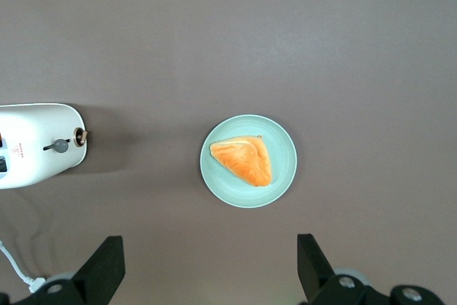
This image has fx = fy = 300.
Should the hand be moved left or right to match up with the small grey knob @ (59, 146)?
left
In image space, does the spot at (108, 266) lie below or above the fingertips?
below
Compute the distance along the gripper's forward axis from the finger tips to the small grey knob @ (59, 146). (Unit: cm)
roughly 34.3 centimeters
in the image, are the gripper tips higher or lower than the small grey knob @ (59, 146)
lower
